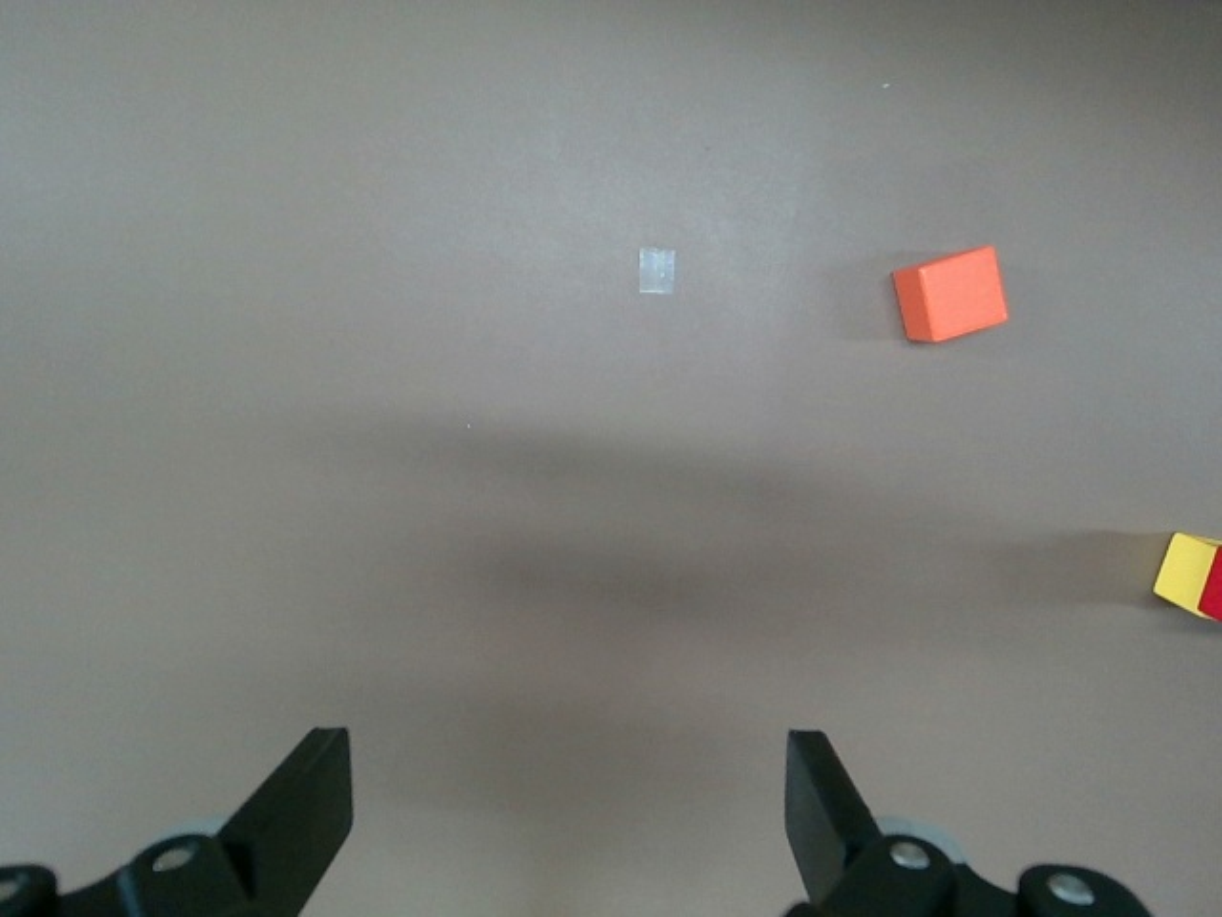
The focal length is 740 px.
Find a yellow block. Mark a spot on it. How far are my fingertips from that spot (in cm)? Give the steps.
Where the fingertips would meet: at (570, 746), depth ≈ 16.4 cm
Yellow block: at (1190, 553), depth ≈ 52.2 cm
Ahead = object depth − fingertip depth = 52.2 − 16.4 = 35.8 cm
Right of the fingertips ≈ 41.8 cm
Down from the fingertips ≈ -0.1 cm
Straight-line distance = √(ahead² + right² + down²) = √(35.8² + 41.8² + (-0.1)²) = 55.0 cm
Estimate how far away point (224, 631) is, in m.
0.567
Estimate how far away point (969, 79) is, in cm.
48.5
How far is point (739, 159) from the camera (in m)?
0.497
